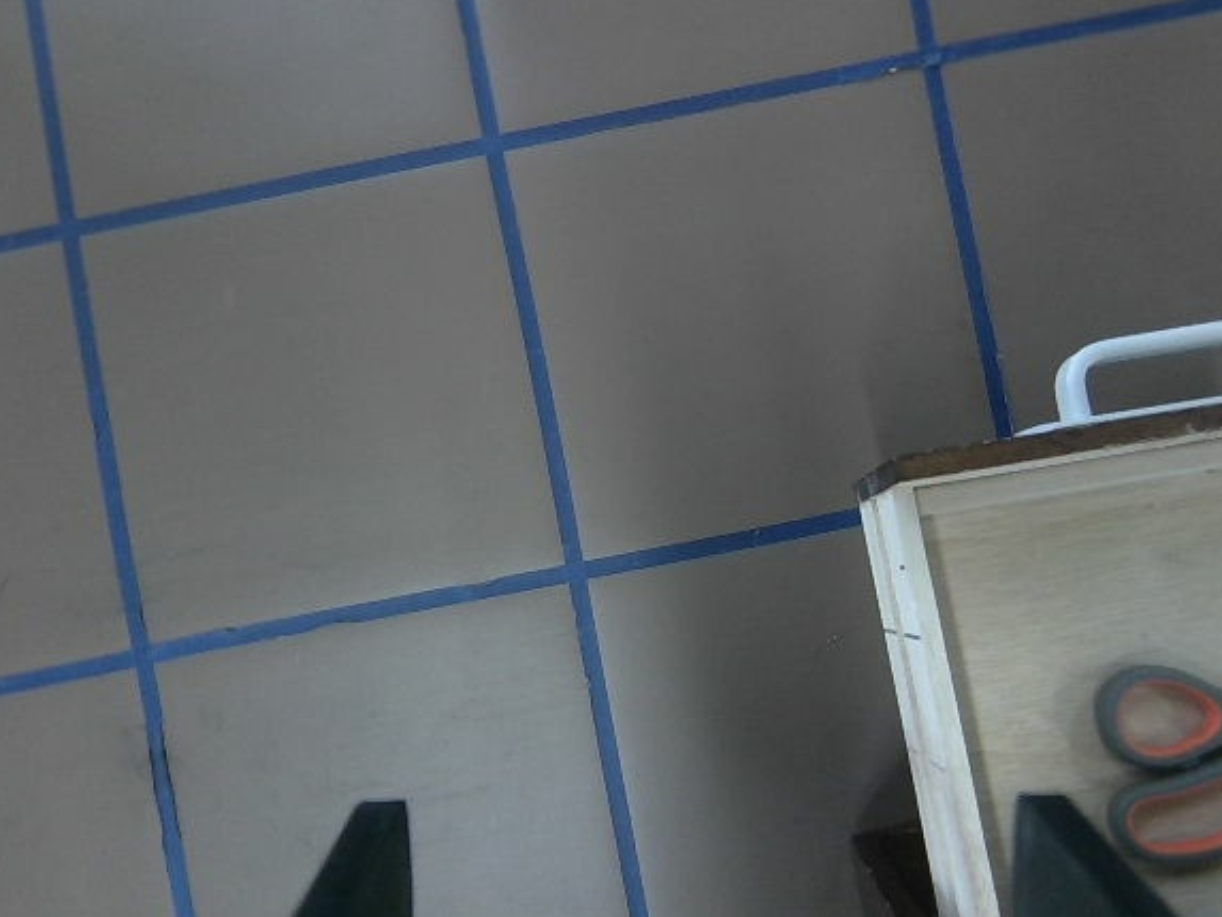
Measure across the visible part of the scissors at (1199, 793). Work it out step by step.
True size: about 7.2 cm
Opposite edges: (1199, 679), (1199, 862)
Apparent size = 862 - 679 = 183 px
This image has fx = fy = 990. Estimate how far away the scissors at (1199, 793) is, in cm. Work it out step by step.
Depth = focal length * true size / apparent size = 990 * 7.2 / 183 = 39.0 cm
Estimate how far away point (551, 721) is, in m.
0.531
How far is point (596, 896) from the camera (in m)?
0.526
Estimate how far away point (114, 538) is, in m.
0.540
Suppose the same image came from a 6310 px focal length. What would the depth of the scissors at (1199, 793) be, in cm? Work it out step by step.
Depth = focal length * true size / apparent size = 6310 * 7.2 / 183 = 248.3 cm
